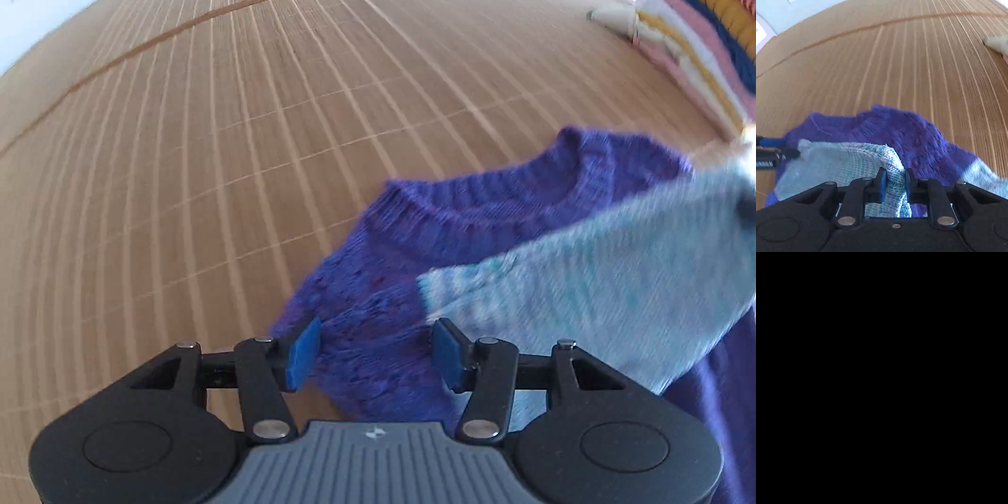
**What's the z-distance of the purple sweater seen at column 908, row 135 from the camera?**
226 mm.

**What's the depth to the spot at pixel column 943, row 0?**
495 mm.

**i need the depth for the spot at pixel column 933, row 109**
253 mm.

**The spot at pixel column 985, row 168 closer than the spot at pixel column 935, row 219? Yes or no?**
No.

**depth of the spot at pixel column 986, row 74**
253 mm.

